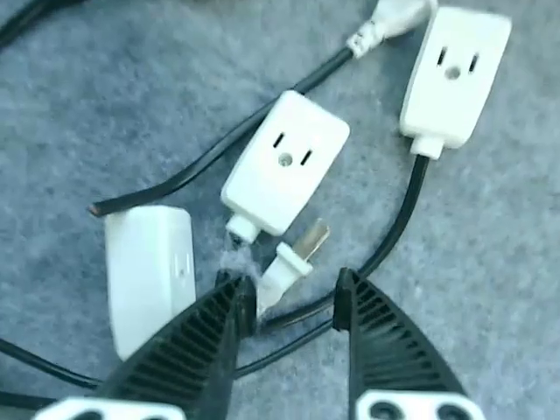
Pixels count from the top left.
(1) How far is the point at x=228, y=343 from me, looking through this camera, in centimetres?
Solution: About 10.1 cm.
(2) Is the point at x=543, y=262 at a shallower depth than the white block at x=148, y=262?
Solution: no
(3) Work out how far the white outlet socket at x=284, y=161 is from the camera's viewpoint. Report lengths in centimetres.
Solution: Roughly 14.4 cm.
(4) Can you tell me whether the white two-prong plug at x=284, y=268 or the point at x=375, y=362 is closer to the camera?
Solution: the point at x=375, y=362
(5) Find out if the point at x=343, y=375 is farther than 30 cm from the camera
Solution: no
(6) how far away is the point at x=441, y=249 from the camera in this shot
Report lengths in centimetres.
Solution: Roughly 16.3 cm from the viewpoint.
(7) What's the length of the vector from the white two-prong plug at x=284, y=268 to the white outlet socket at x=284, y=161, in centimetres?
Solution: Best guess: 3.9 cm.
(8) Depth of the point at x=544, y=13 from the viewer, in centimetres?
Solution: It's roughly 18.9 cm from the lens.
